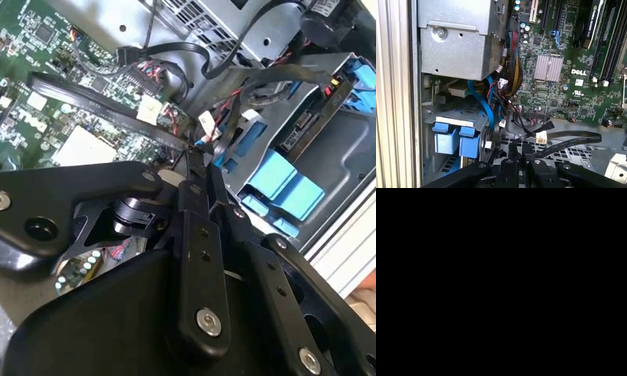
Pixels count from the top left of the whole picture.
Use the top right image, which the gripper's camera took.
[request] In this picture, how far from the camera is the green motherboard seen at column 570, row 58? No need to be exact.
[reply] about 29 cm
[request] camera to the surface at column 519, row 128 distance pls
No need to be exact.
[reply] about 34 cm
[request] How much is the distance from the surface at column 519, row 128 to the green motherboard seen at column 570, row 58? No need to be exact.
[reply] about 16 cm
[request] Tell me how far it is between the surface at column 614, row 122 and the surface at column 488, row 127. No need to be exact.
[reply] about 24 cm
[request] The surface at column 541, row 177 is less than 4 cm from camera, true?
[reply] no
